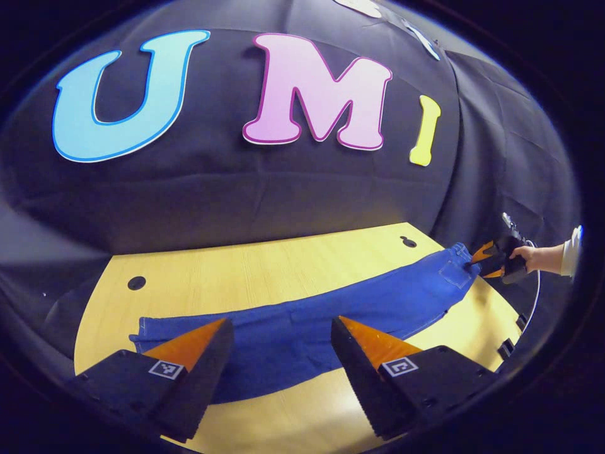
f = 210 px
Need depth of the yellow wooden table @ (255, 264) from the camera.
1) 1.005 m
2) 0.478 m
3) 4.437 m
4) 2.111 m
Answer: 2
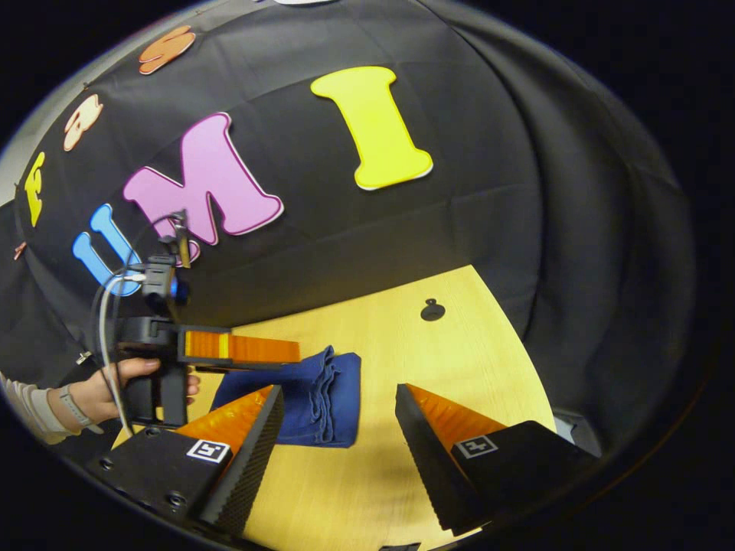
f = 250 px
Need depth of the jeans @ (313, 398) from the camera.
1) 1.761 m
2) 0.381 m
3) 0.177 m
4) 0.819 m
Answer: 2
